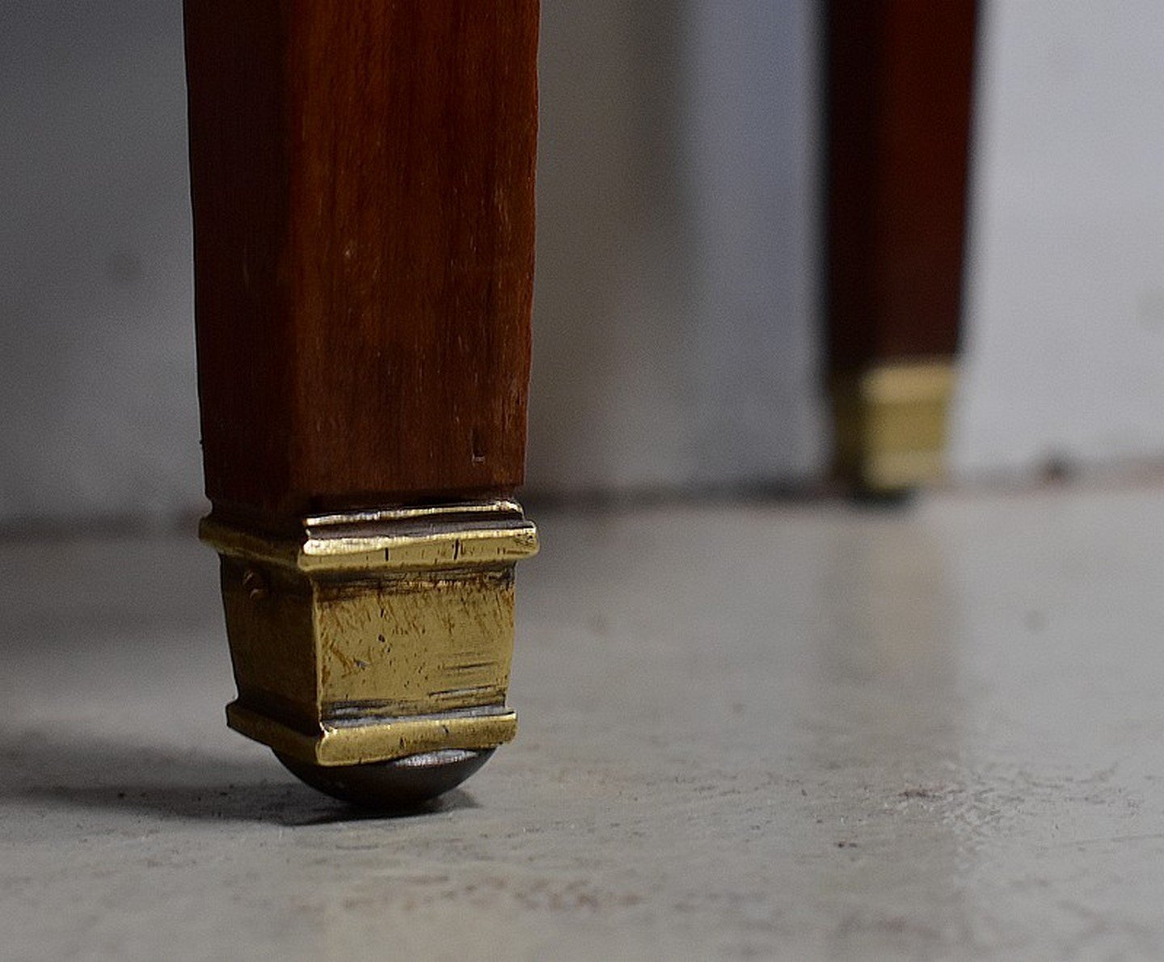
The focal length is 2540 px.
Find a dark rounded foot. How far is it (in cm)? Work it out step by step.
Location: (391, 778)
Edge pixels: (298, 778), (487, 760)
Apparent size = √((487 − 298)² + (778 − 760)²) = 190 px
Actual size ≈ 2.5 cm
Depth = focal length × actual size / apparent size = 2540 × 2.5 / 190 = 33.4 cm
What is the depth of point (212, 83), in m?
0.339
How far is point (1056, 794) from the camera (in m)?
0.357
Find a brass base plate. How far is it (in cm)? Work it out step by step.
Location: (373, 631)
Edge pixels: (232, 660), (511, 603)
Apparent size = √((511 − 232)² + (660 − 603)²) = 285 px
Actual size ≈ 3.8 cm
Depth = focal length × actual size / apparent size = 2540 × 3.8 / 285 = 33.9 cm
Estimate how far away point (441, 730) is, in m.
0.337
